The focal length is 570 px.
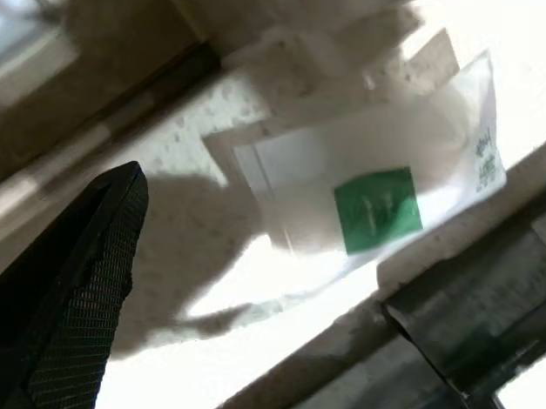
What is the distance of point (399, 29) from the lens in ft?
0.646

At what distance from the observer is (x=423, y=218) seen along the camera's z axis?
0.193 metres

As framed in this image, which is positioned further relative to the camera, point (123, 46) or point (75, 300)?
point (123, 46)

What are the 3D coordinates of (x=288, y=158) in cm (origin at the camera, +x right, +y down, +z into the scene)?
(0.5, -1.4, 17.5)

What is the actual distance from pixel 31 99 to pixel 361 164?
0.329 meters

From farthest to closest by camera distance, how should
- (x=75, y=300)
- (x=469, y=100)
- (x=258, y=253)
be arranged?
(x=258, y=253) > (x=469, y=100) > (x=75, y=300)

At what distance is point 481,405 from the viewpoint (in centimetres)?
15.5

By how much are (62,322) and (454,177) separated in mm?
137

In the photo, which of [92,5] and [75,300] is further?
[92,5]

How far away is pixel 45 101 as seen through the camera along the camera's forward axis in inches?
16.91

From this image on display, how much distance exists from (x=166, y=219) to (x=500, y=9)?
142 mm

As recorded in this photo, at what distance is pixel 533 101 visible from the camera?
0.210 metres

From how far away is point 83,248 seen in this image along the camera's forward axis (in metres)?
0.100

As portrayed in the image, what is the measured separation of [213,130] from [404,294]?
9.3 cm

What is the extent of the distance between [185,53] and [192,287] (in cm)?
28.2

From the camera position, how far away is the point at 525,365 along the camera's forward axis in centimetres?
15.6

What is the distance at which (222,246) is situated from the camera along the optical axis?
0.665 ft

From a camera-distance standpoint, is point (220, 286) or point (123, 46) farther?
point (123, 46)

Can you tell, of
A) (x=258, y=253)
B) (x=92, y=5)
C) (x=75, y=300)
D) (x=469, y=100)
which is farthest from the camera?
(x=92, y=5)

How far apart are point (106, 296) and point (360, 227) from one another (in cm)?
10.1

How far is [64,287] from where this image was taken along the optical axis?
0.091m

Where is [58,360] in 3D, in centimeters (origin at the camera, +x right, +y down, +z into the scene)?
(-3.2, 2.4, 8.7)

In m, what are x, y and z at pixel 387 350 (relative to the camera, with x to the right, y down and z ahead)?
(0.045, 0.057, 0.217)
